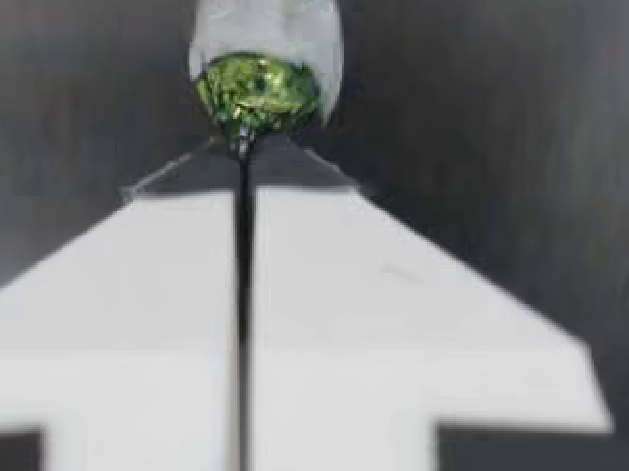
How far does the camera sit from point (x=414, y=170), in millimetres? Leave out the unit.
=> 402
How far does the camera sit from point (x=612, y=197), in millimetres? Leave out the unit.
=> 393
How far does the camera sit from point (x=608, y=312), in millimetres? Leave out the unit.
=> 379
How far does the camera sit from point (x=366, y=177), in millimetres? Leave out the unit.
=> 403
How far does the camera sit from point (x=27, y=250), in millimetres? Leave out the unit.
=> 404
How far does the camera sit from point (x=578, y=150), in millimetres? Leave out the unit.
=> 400
